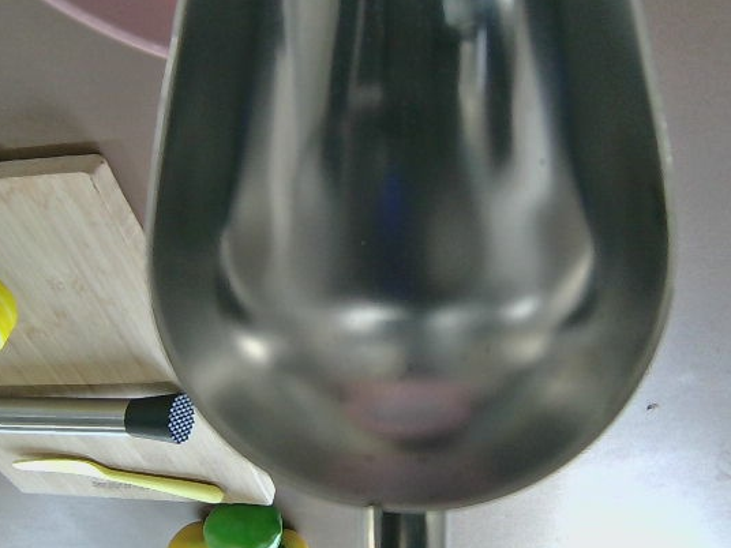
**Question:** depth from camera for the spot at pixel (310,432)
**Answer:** About 0.133 m from the camera.

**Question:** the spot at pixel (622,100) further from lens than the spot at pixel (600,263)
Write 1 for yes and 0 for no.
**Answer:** 1

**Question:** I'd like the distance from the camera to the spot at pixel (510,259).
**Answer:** 0.144 m, roughly.

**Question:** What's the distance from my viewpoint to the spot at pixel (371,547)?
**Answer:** About 0.118 m from the camera.

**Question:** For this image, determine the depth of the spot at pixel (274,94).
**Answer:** Close to 0.147 m.

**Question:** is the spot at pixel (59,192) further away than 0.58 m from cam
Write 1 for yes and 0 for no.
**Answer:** 0

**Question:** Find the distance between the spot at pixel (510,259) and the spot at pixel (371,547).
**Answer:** Close to 0.068 m.

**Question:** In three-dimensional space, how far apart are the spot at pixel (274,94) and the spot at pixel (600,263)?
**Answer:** My estimate is 0.083 m.

